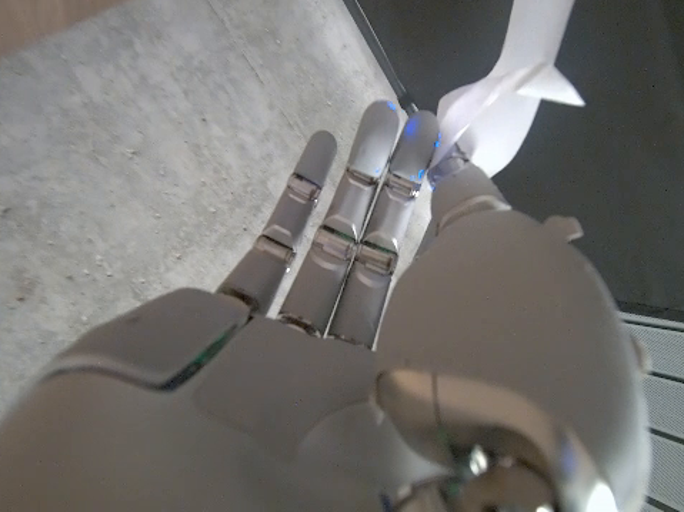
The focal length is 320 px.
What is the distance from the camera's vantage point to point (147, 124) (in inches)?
19.07

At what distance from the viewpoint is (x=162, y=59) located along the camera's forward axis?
0.49 metres

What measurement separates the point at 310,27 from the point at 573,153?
50.7cm

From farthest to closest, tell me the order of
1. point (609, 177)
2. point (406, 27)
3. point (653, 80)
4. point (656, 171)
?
point (406, 27) > point (609, 177) > point (656, 171) > point (653, 80)

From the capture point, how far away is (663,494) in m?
0.82

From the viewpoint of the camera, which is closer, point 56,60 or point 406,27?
point 56,60

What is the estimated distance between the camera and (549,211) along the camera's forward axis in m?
0.58

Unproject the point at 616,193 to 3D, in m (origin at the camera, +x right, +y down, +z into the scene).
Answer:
(0.440, -0.093, 0.469)

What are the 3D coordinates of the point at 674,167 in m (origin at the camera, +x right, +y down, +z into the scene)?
(0.455, -0.112, 0.393)

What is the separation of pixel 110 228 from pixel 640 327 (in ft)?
5.55

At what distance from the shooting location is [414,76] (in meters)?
0.59

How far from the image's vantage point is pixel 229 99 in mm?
542

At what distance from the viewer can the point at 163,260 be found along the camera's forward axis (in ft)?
1.62

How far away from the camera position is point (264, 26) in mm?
571

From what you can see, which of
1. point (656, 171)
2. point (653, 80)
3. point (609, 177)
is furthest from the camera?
point (609, 177)

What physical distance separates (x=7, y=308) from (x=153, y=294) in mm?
140

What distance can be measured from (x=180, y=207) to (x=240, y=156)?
0.403 ft

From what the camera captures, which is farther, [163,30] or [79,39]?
[163,30]

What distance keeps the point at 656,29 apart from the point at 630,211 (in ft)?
0.83

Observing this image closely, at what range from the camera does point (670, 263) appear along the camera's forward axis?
479 mm

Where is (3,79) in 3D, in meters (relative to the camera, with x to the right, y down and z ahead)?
(-0.382, -0.186, 0.411)

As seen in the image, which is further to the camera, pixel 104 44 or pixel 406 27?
pixel 406 27

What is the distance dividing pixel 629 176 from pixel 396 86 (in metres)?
0.43
